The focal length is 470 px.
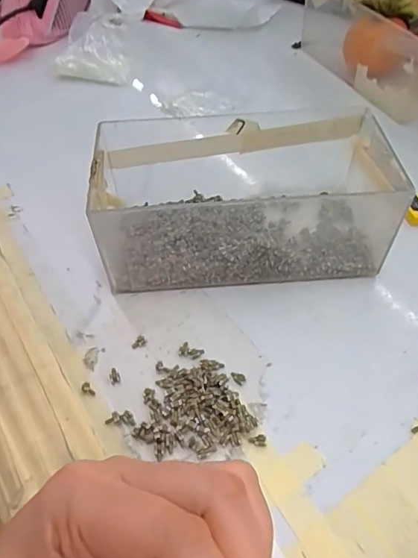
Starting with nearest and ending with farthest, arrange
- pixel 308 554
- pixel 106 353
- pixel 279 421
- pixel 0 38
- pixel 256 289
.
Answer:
pixel 308 554 → pixel 279 421 → pixel 106 353 → pixel 256 289 → pixel 0 38

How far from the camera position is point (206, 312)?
0.295 m

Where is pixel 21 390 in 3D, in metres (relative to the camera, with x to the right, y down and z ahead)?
(-0.101, 0.060, 0.254)

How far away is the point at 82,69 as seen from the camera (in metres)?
0.473

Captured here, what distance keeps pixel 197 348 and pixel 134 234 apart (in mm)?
99

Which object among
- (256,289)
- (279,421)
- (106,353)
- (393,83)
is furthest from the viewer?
(393,83)

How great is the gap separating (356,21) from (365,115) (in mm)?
204

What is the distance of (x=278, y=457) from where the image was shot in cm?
23.6

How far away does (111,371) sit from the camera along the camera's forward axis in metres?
0.266

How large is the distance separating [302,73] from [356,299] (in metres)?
0.318

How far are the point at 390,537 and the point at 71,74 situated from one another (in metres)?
0.477

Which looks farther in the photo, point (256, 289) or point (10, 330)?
point (256, 289)

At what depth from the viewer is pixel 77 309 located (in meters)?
0.297

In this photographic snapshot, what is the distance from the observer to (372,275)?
1.009ft

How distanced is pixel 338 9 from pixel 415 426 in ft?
1.453

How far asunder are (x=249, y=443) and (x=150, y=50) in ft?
1.447

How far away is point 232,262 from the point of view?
289 millimetres

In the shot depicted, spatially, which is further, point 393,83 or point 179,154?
point 393,83

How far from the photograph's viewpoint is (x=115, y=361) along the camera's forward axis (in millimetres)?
273

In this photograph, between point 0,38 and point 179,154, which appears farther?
point 0,38

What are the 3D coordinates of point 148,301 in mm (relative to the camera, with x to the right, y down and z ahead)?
(-38, 14, 301)

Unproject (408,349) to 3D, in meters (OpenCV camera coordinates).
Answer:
(0.115, 0.041, 0.274)

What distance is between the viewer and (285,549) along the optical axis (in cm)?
21.0
